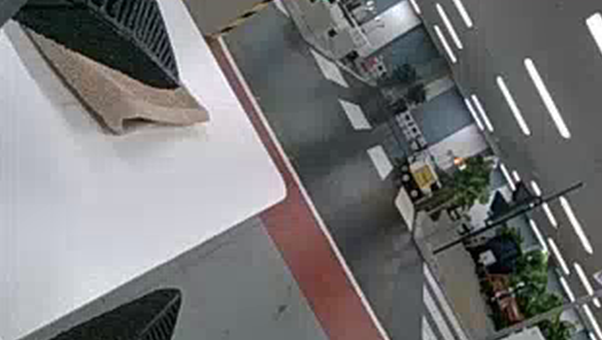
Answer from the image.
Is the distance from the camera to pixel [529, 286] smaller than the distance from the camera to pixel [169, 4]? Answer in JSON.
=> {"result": false}
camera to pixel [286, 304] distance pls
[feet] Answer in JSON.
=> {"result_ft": 7.1}
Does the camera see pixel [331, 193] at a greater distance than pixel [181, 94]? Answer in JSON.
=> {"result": true}
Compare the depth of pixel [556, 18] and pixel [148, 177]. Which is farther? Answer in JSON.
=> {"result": "pixel [556, 18]"}
